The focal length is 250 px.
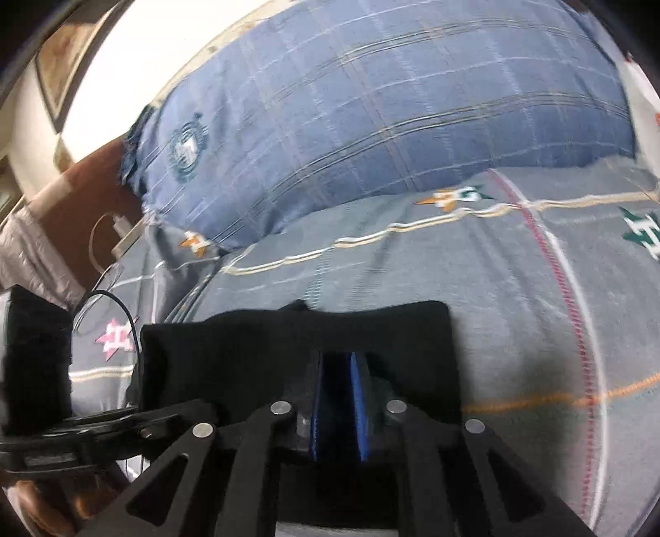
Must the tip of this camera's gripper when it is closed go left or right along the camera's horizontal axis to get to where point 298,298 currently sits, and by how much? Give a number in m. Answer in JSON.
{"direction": "left", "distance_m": 0.036}

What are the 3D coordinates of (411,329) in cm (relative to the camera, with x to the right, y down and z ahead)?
(4.8, 2.2, 14.7)

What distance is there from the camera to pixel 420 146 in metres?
0.332

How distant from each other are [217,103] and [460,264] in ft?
1.764

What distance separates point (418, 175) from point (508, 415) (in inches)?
14.46

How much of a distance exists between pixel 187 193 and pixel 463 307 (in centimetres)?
59.6

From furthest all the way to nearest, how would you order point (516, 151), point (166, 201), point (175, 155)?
point (166, 201)
point (175, 155)
point (516, 151)

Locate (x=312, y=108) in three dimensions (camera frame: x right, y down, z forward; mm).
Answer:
(-33, -309, 346)

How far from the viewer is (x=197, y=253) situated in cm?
52.5

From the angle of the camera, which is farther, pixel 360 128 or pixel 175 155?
pixel 175 155

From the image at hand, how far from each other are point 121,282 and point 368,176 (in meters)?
0.555

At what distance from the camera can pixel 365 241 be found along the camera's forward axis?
0.946 feet

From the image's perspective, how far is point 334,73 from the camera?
0.305 m

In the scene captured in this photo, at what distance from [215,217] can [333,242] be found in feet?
1.099

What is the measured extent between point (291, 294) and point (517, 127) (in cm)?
42.3

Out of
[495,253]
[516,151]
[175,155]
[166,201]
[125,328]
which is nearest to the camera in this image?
[495,253]

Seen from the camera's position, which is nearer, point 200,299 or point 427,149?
point 427,149

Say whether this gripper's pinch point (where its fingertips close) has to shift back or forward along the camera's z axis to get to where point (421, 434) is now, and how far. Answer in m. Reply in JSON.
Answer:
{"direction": "back", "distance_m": 0.065}

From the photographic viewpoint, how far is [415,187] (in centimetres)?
37.9

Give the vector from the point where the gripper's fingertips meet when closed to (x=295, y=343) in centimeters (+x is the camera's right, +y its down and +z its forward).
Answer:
(-2.4, -0.4, 2.8)

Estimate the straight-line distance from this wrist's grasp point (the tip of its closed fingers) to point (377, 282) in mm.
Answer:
116

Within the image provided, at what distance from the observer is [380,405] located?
0.270 ft

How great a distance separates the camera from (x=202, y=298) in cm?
42.1

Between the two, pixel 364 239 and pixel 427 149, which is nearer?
pixel 364 239

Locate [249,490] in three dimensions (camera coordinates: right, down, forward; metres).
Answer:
(-0.019, 0.047, 0.044)

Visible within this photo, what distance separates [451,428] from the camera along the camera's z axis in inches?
2.67

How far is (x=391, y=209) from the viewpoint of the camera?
1.079 feet
